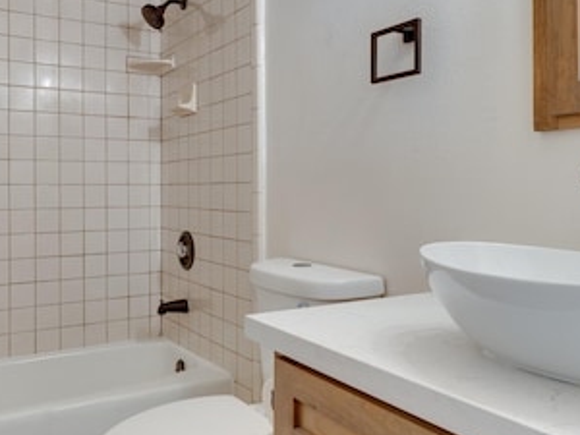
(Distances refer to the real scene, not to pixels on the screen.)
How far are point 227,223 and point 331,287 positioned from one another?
2.73 feet

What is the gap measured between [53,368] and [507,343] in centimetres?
223

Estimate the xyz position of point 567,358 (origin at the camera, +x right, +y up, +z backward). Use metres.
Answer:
(0.29, -0.15, -0.61)

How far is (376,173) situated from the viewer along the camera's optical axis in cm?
151

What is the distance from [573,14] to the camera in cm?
105

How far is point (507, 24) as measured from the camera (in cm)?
117

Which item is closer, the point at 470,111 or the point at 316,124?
the point at 470,111

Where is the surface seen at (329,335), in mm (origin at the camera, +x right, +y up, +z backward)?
(54, -174, -836)

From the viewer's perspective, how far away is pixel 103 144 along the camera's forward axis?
2.54 metres

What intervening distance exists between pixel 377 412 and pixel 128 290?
2.14 metres

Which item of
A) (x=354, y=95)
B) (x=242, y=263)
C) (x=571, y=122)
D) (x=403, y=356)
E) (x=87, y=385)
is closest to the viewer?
(x=403, y=356)

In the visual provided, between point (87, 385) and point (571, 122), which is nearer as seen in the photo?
point (571, 122)

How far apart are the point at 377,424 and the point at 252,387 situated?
1.41m

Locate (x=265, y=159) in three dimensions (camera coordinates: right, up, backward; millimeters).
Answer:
(-96, 212, -1958)

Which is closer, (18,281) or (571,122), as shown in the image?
(571,122)

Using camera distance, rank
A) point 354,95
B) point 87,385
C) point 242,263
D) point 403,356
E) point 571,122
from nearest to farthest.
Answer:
point 403,356 < point 571,122 < point 354,95 < point 242,263 < point 87,385

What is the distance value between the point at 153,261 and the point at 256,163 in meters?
1.03

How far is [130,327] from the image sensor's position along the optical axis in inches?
105

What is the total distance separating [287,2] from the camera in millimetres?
1822

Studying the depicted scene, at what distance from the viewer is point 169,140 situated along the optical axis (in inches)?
104

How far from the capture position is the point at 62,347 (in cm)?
248

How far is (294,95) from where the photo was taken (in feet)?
5.93

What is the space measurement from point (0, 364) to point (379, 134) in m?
1.89
